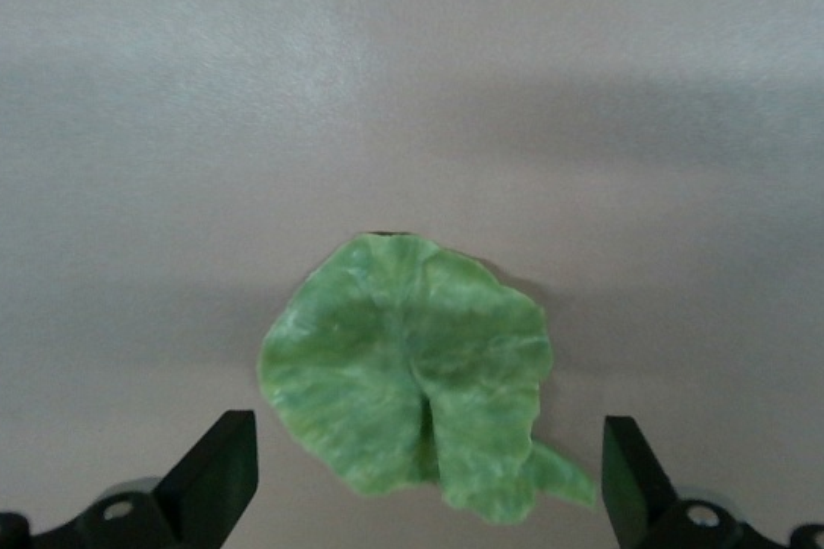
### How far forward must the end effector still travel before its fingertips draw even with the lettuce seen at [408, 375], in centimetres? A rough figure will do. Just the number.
7

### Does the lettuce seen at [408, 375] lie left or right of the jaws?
left

